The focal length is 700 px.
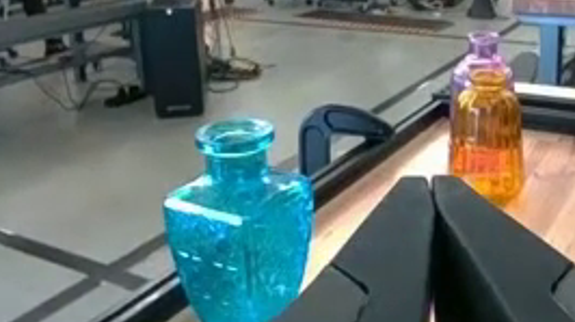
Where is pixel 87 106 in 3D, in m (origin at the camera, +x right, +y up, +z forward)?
(-1.169, 0.329, 4.301)

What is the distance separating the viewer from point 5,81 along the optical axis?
13.104 feet

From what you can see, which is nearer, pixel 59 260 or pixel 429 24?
pixel 59 260

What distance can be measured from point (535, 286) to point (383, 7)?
21.018 feet

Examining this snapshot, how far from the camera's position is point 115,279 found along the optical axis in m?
2.423

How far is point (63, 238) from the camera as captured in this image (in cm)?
272.5

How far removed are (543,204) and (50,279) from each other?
84.39 inches

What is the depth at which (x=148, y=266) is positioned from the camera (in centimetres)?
248.1

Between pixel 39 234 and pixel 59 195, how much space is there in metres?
0.373

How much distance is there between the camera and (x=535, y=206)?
584 mm

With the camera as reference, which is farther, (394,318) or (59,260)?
(59,260)

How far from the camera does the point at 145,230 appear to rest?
2.758 metres

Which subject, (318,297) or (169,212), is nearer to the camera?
(318,297)

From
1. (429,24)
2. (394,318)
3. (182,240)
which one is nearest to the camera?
(394,318)

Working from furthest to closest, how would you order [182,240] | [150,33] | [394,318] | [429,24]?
[429,24] > [150,33] > [182,240] > [394,318]

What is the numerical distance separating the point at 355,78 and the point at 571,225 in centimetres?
393.4

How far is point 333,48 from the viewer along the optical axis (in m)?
5.210

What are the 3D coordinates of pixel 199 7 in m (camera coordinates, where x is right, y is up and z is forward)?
(-0.492, 0.879, 4.018)

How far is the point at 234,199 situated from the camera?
16.08 inches

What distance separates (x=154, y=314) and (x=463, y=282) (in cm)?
40.5

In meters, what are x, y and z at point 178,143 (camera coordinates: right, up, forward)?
(-0.537, 0.094, 3.624)

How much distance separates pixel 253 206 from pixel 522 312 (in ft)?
1.131

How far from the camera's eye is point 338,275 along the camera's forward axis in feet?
0.237
